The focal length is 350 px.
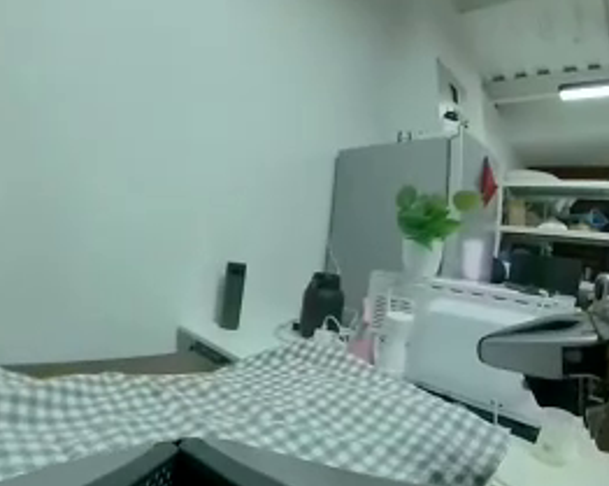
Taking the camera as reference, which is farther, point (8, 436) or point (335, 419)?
point (335, 419)

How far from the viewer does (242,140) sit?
1.203 meters

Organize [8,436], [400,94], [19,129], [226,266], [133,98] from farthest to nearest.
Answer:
[400,94]
[226,266]
[133,98]
[19,129]
[8,436]

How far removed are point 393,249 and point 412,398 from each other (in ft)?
3.051

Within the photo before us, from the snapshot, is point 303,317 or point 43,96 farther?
point 303,317

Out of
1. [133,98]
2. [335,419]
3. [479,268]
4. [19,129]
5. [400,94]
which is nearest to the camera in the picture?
[335,419]

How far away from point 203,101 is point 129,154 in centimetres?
32.7

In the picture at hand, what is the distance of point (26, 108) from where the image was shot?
2.175ft

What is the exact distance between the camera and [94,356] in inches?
33.28

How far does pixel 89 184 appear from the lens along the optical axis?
80.9 cm

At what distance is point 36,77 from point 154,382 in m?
0.837

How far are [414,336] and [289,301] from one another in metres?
0.690

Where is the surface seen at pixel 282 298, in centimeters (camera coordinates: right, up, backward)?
(-8.2, -22.0, -140.5)

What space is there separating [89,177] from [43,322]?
425 millimetres

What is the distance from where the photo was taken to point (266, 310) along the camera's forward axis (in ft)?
4.407

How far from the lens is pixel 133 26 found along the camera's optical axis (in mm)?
872

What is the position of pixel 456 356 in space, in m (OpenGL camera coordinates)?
(0.327, -0.229, -0.749)

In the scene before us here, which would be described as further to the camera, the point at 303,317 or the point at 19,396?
the point at 303,317

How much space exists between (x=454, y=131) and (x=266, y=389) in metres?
1.143

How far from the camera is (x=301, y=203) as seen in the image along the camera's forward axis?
1439mm

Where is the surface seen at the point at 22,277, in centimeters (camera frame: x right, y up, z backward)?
(-69.9, -8.8, -68.1)

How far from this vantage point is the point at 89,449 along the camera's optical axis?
0.240 meters

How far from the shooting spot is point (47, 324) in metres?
0.738
